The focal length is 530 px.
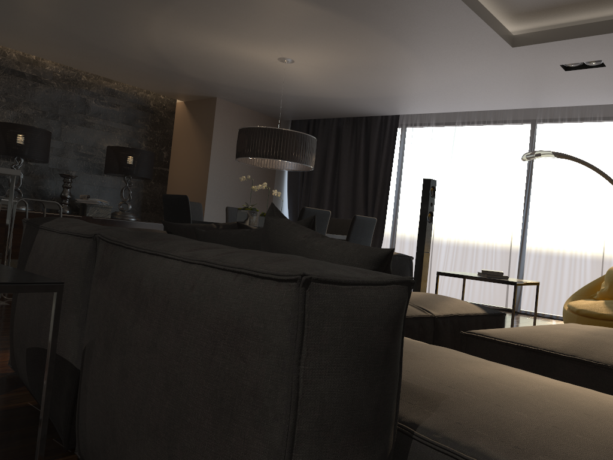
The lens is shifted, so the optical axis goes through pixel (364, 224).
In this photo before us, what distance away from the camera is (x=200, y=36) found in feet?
16.4

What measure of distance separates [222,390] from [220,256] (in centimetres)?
31

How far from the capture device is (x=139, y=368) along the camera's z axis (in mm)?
1133

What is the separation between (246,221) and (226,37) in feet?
9.30

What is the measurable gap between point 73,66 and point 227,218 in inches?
109

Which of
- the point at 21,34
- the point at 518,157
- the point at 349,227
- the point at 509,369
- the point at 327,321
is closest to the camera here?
the point at 327,321

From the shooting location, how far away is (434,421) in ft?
3.43

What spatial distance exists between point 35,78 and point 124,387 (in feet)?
21.6

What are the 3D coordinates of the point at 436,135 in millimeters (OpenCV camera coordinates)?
(1026, -1262, 7466)

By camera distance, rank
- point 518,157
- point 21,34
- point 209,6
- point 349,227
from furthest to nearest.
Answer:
point 518,157 > point 21,34 > point 349,227 > point 209,6

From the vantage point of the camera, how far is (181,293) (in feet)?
3.58

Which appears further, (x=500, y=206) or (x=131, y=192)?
(x=131, y=192)

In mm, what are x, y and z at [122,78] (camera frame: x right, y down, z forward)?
(-3132, -1890, 6819)

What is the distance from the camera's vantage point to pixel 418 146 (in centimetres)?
763

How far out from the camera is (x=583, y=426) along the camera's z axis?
1.05 meters

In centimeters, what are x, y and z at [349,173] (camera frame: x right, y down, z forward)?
(-22, -77, 800)

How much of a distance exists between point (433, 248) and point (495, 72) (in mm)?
2870

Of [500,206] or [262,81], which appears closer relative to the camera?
[262,81]

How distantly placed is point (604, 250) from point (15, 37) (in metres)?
6.94

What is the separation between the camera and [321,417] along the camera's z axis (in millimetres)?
833

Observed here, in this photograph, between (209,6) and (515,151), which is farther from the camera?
(515,151)

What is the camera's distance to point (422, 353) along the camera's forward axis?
60.1 inches

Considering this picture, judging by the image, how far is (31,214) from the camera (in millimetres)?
5787
